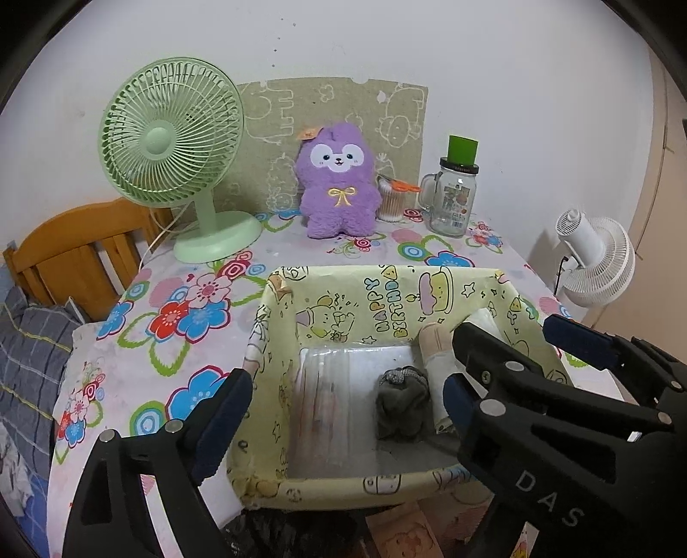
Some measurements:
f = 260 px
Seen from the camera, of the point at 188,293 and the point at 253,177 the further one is the point at 253,177.
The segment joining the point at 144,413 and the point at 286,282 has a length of 20.0 cm.
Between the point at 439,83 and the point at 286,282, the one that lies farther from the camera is the point at 439,83.
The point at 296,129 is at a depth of 43.2 cm.
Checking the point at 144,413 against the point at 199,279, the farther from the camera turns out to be the point at 199,279.
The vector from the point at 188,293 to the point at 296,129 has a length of 36.3 cm.
